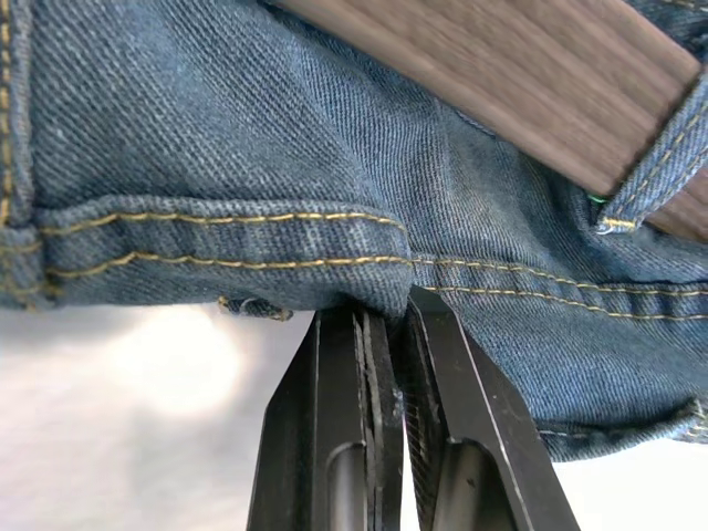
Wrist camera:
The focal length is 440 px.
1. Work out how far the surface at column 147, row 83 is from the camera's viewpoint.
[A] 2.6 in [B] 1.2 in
[A]
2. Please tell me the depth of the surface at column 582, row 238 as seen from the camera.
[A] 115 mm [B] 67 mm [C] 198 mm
[A]
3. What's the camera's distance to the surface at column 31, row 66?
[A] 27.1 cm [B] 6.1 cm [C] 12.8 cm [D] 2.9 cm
[B]
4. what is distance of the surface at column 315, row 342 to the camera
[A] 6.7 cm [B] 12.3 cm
[A]
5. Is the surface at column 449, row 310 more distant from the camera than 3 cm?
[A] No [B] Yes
[B]
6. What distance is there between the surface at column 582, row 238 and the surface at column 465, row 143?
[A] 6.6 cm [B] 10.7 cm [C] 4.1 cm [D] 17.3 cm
[C]
